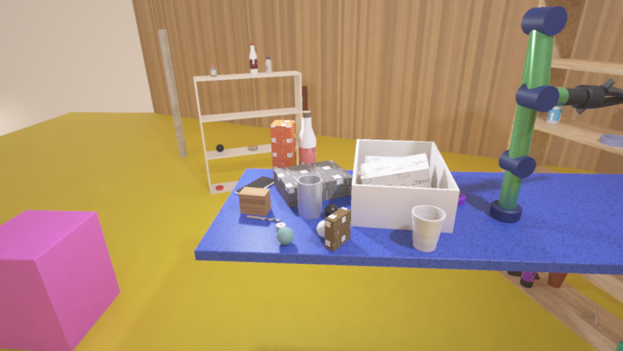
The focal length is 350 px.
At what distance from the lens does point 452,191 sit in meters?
0.850

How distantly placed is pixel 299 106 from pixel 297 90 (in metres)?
0.125

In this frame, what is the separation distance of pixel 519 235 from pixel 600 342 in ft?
3.717

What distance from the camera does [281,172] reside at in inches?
43.89

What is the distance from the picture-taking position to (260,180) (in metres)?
1.196

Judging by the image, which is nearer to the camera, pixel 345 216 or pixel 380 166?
pixel 345 216

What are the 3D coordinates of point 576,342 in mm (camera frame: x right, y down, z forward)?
(1170, 738, 1545)

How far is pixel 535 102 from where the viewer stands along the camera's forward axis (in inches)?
30.28

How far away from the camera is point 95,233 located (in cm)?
167.7

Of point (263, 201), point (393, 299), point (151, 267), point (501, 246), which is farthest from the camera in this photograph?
point (151, 267)

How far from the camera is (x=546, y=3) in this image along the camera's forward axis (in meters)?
1.532

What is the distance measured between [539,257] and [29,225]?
76.41 inches

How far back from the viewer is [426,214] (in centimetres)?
84.8

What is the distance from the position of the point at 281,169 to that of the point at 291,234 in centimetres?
33.7

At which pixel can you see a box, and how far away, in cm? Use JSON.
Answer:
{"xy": [337, 228], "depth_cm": 81.5}

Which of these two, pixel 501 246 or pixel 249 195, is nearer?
pixel 501 246

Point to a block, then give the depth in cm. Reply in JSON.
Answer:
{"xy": [254, 201], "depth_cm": 97.7}

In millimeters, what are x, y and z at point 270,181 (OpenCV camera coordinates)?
(-140, 20, 1184)

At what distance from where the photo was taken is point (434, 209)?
0.836 m
